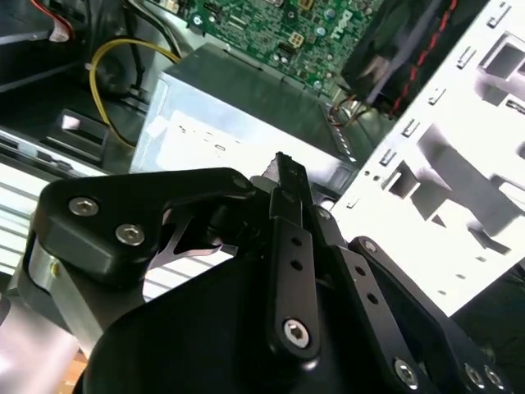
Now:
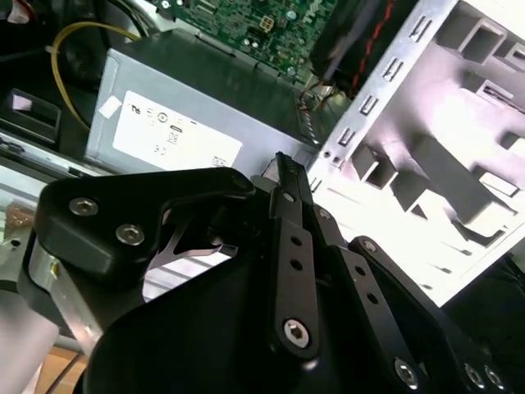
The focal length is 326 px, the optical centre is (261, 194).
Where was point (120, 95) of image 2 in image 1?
[168, 116]
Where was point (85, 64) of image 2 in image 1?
[115, 77]
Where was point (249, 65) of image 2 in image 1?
[276, 78]
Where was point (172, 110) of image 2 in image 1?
[218, 130]
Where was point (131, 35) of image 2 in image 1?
[162, 50]
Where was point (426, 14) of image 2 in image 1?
[471, 44]
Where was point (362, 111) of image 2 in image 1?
[405, 133]
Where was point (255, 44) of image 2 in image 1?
[284, 59]
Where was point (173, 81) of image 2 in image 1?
[220, 103]
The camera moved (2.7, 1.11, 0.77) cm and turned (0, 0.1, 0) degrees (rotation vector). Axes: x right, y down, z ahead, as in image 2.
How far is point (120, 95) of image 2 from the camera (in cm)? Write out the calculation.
Match in image 1: (168, 116)
Lens distortion: small
Corrected for the turn = (168, 116) rotated by (0, -0.1, 0) degrees = (167, 116)
Shift in x = 167 − 120 = 47 px
Pixels from centre = 167 − 261 = -94 px
Depth = (focal length × move right − pixels from centre × move ahead) / shift = (326 × 2.7 − (-94) × 0.77) / 47 = (880.2 − (-72.38)) / 47 = 952.58 / 47 = 20.3 cm
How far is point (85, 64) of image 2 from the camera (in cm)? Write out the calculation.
Match in image 1: (115, 77)
Lens distortion: small
Corrected for the turn = (115, 77) rotated by (0, -0.1, 0) degrees = (114, 77)
Shift in x = 114 − 85 = 29 px
Pixels from centre = 114 − 261 = -147 px
Depth = (focal length × move right − pixels from centre × move ahead) / shift = (326 × 2.7 − (-147) × 0.77) / 29 = (880.2 − (-113.19)) / 29 = 993.39 / 29 = 34.3 cm
